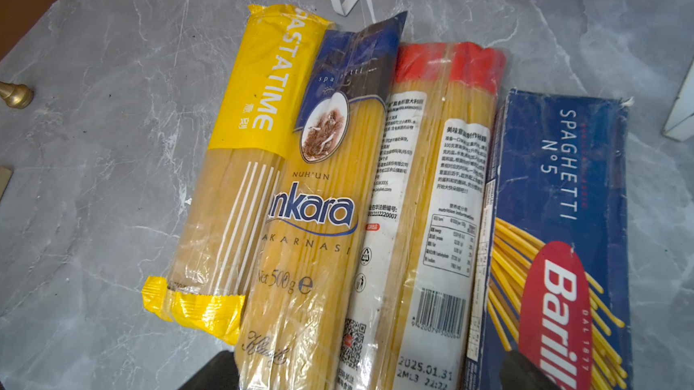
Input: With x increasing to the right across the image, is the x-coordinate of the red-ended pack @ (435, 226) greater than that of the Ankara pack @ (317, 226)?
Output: yes
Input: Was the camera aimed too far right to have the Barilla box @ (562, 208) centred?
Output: no
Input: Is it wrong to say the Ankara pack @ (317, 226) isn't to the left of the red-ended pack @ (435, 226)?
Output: yes
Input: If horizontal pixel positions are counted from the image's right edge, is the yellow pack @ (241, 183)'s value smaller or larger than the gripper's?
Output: larger
